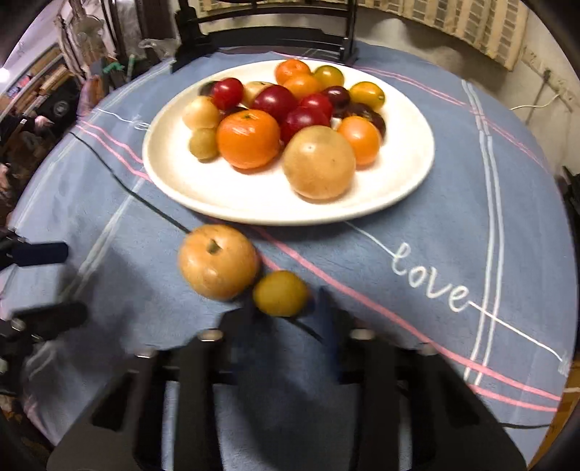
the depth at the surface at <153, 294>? 13 centimeters.
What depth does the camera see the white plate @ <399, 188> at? 11 centimeters.
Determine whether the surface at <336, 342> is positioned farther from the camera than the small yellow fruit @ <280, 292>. Nope.
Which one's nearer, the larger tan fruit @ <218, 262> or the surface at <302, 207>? The larger tan fruit @ <218, 262>.
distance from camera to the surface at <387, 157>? 16 centimeters.
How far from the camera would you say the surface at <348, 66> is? 25 centimeters.
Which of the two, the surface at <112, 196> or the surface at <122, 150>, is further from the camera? The surface at <122, 150>.
